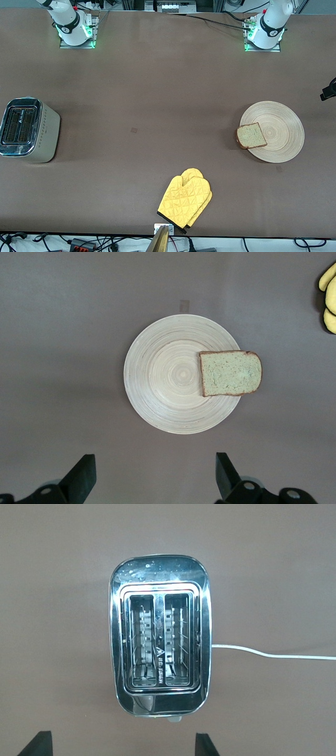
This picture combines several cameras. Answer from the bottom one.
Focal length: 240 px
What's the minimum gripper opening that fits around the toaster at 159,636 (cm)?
Around 15.5 cm across.
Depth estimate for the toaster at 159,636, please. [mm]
Approximately 369 mm.
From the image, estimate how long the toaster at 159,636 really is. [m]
I'd guess 0.246 m.
